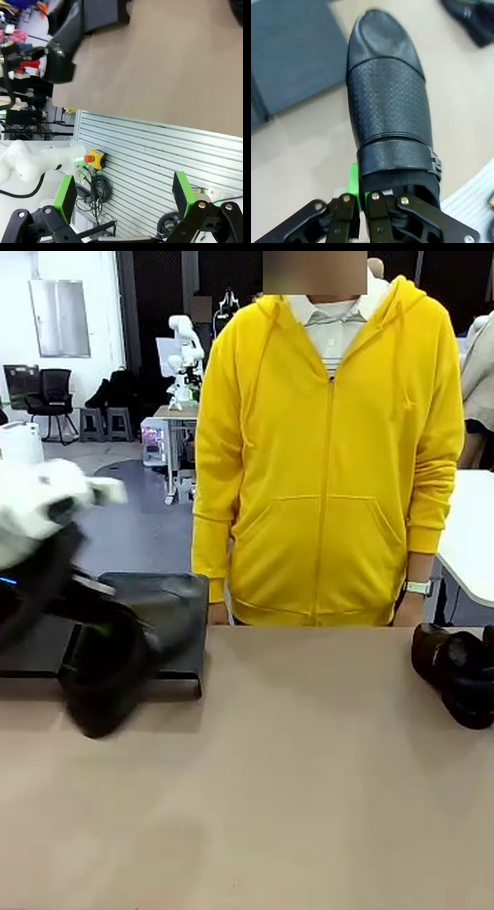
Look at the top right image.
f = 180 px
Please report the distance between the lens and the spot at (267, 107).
about 12.0 in
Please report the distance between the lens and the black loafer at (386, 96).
about 5.9 in
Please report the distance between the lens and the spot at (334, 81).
about 13.3 in
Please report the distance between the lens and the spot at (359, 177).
about 5.4 in
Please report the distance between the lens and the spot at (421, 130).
about 5.9 in
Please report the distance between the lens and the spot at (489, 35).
about 17.3 in
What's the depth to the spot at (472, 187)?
about 22.6 in
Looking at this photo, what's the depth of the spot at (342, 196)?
about 4.6 in
